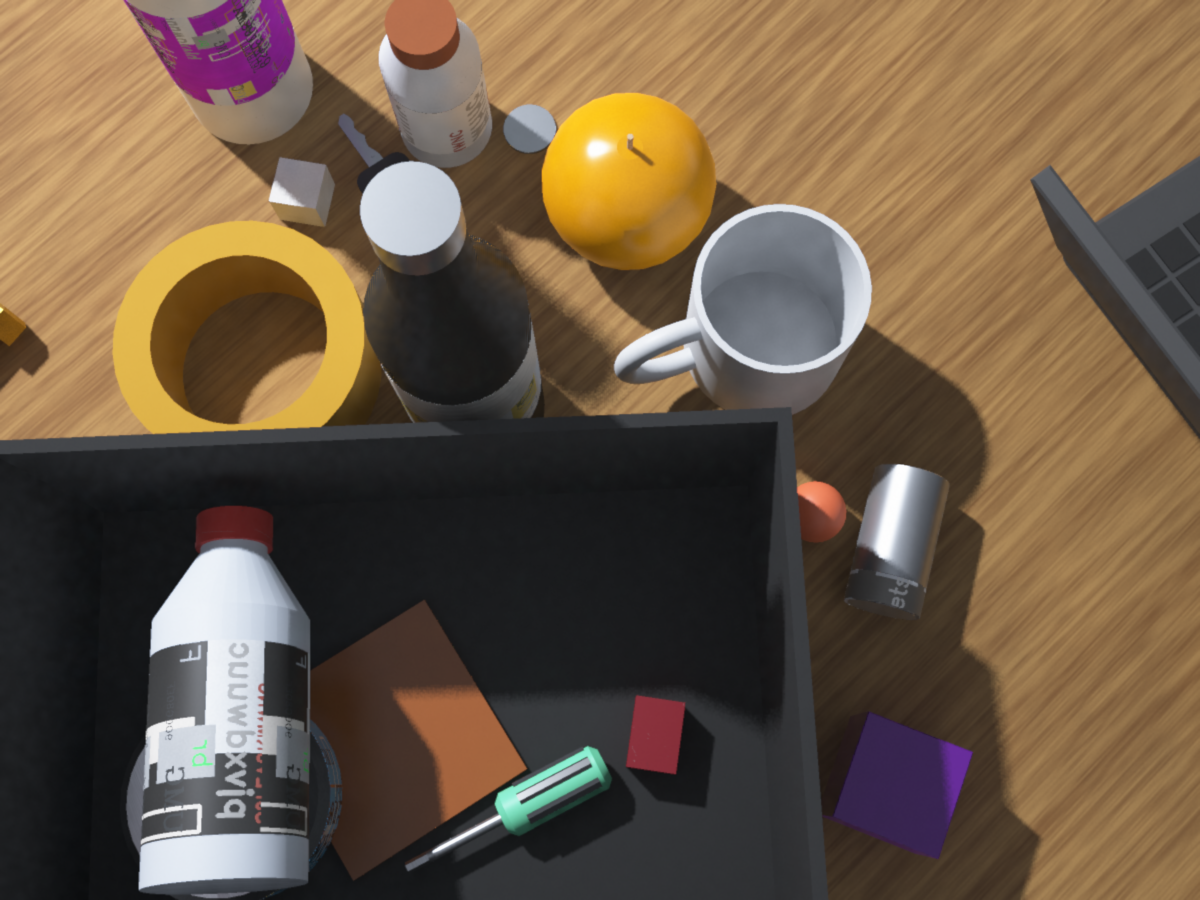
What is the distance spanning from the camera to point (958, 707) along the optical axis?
0.614 meters

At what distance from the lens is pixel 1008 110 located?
26.69 inches

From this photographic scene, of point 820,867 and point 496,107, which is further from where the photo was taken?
point 496,107

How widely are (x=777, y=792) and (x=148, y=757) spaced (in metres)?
0.245

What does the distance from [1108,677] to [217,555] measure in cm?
38.2

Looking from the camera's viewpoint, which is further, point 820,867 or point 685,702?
point 685,702

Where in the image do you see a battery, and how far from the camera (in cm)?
(897,541), 59.7 cm

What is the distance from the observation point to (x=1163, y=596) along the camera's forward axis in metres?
0.624

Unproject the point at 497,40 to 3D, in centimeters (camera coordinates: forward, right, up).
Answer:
(68.8, -5.0, 20.0)

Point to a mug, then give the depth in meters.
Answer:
(764, 312), 0.651 meters

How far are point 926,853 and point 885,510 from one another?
0.142 metres

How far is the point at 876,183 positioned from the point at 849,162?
0.054 feet

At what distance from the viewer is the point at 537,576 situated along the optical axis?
625 millimetres

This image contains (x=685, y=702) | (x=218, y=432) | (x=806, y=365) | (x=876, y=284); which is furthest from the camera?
(x=876, y=284)

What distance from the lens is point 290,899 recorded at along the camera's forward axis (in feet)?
1.950

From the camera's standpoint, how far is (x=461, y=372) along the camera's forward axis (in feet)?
1.634

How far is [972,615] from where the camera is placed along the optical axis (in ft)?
2.044

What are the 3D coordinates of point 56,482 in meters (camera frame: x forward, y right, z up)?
(0.569, -0.219, -0.013)

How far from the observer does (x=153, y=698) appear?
0.526 metres
